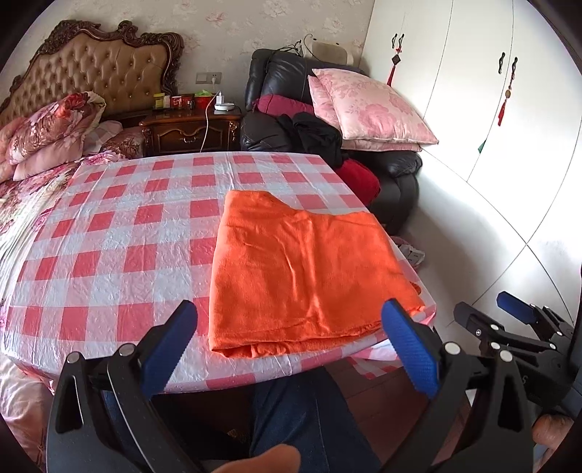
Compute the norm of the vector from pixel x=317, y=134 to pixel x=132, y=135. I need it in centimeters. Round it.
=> 112
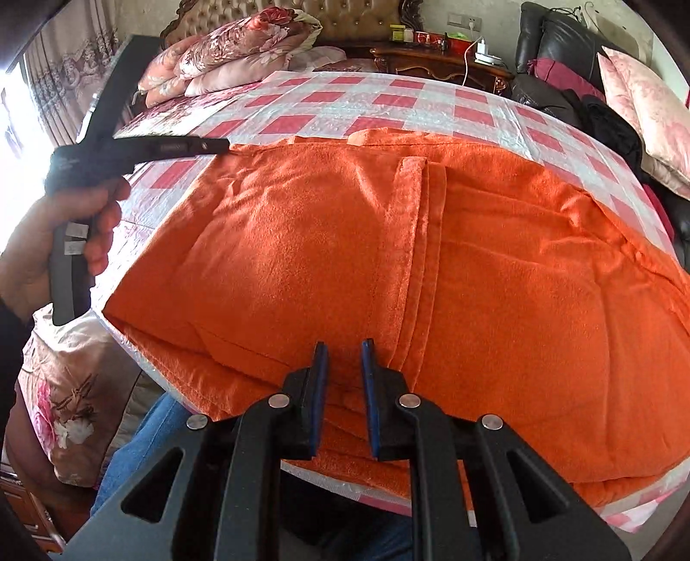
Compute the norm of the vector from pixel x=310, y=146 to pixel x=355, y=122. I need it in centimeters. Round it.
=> 11
